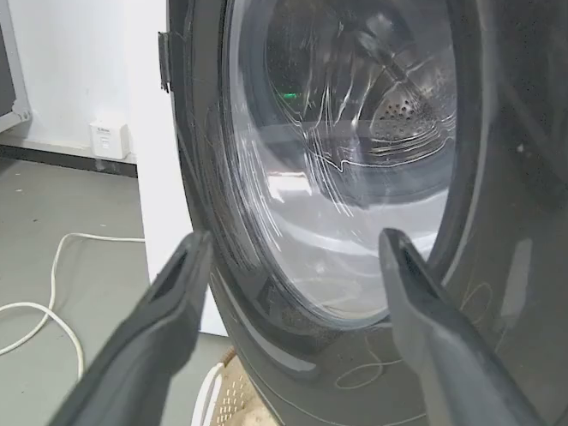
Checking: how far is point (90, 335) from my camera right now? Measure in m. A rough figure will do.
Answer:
About 0.73 meters.
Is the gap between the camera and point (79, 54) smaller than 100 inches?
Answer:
Yes.
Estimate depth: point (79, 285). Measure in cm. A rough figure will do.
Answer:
About 84 centimeters.
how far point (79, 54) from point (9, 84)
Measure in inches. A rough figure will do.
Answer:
About 8 inches.
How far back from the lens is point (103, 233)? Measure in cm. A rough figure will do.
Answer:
About 100 centimeters.
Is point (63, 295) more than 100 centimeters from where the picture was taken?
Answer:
No.
